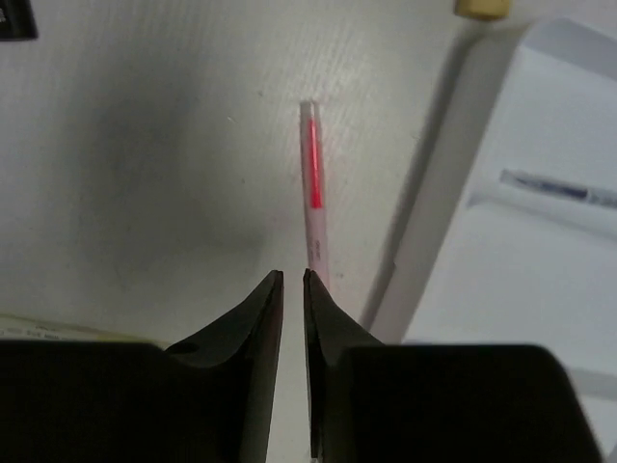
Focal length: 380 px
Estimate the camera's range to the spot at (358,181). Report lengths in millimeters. Judging by eye, the spot at (358,181) is 207 millimeters from the camera.
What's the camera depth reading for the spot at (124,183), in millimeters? From the viewpoint of this photo, the spot at (124,183) is 187 millimeters away.
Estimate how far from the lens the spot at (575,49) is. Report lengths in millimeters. The camera sees the spot at (575,49) at a depth of 186 millimeters.
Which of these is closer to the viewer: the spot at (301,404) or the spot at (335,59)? In the depth comparison of the spot at (301,404) and the spot at (335,59), the closer one is the spot at (335,59).
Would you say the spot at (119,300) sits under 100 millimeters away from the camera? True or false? false
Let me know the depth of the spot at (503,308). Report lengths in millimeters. The scene depth at the spot at (503,308) is 248 millimeters.
